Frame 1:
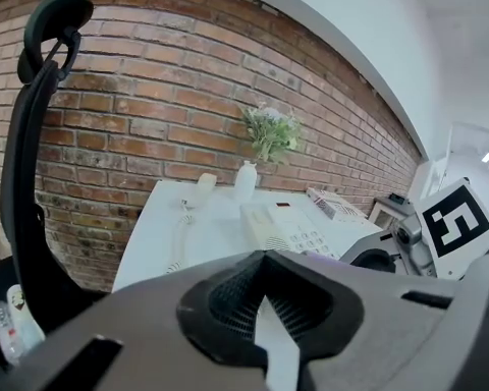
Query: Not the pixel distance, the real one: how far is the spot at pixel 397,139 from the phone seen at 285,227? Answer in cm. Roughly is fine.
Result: 150 cm
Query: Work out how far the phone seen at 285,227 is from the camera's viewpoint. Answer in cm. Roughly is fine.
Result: 29 cm
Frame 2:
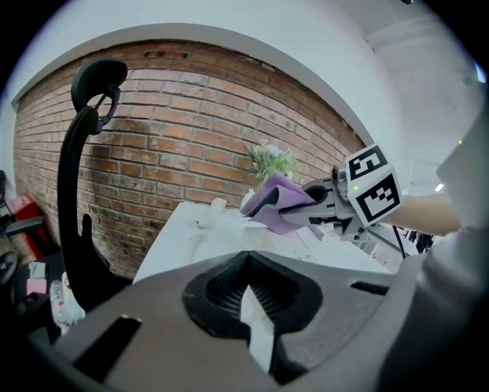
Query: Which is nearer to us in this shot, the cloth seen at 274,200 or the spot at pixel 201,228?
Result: The cloth seen at 274,200
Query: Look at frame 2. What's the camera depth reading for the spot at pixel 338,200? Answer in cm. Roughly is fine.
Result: 14 cm
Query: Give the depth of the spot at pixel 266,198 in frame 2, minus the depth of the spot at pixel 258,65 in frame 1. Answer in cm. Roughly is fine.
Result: -21 cm
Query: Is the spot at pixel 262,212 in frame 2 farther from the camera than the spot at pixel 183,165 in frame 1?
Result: No
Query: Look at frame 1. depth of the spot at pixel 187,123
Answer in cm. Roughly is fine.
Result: 44 cm
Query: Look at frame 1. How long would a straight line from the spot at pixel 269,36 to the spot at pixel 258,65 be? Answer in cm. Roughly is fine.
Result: 13 cm
